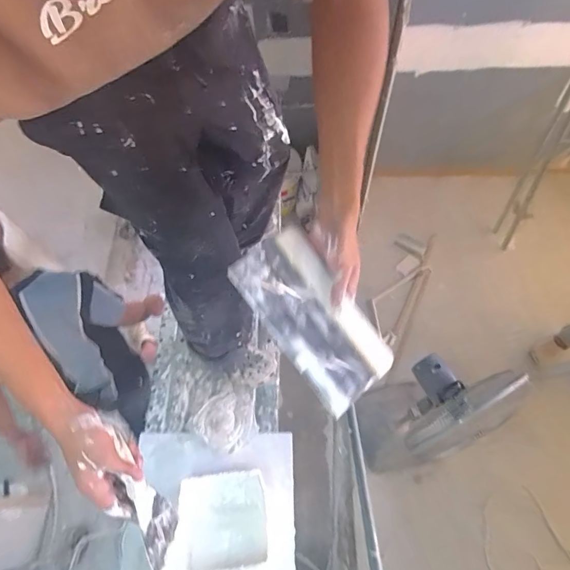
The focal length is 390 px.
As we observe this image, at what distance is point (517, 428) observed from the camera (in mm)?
1888

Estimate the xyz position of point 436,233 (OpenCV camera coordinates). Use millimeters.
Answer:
(904, -302, 2345)

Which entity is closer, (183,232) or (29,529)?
(183,232)

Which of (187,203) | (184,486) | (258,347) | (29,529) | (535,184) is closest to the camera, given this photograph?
(187,203)

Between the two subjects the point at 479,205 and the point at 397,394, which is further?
the point at 479,205

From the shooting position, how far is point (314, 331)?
543mm

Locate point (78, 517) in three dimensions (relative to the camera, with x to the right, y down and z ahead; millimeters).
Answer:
(-929, 1045, 1734)

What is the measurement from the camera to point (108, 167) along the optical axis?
0.544 m

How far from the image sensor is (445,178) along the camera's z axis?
2.308m

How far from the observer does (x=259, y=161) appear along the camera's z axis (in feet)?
2.880

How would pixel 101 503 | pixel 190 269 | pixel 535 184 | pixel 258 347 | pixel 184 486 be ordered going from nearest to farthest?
pixel 101 503
pixel 190 269
pixel 184 486
pixel 258 347
pixel 535 184

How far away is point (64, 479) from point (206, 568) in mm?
1319

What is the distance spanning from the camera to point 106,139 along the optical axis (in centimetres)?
52.5

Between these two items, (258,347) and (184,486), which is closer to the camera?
(184,486)

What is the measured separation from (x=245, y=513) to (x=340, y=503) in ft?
3.313

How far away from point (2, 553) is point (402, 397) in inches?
70.85

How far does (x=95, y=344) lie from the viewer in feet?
3.508

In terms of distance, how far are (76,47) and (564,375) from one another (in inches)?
90.43

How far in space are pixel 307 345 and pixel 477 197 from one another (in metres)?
2.152

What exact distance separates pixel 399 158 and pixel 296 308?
81.73 inches

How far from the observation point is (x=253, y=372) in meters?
1.113

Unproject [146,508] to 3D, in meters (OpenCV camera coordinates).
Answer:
(-0.192, 0.310, 0.536)

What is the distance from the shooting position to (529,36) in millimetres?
1737
